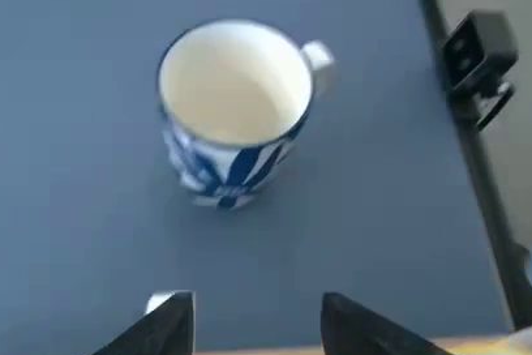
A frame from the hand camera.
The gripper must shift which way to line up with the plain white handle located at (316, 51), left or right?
right
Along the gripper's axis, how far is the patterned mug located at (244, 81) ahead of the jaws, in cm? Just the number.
18.0
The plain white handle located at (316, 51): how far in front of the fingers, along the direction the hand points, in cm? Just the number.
17.8
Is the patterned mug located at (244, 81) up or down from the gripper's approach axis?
up
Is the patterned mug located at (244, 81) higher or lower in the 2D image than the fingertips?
higher
